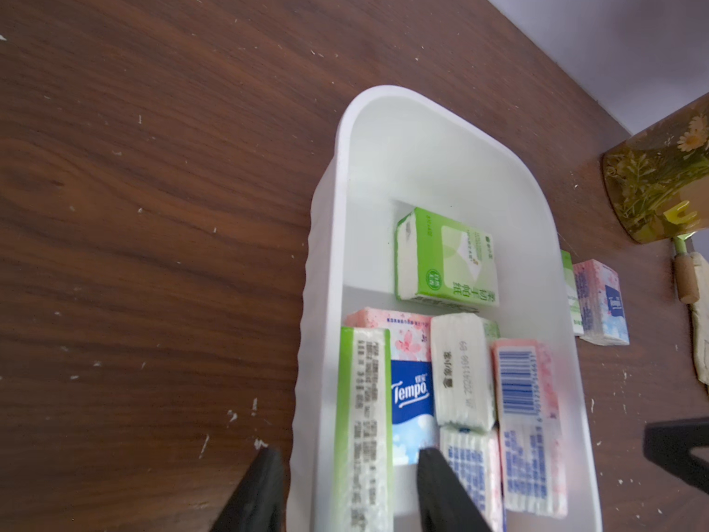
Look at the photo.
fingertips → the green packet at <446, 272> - 0.13 m.
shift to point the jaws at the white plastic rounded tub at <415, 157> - Right 0.04 m and up 0.06 m.
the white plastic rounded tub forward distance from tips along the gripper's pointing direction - 0.15 m.
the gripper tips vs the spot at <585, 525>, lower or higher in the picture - Higher.
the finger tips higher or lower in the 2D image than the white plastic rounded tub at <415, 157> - Lower.
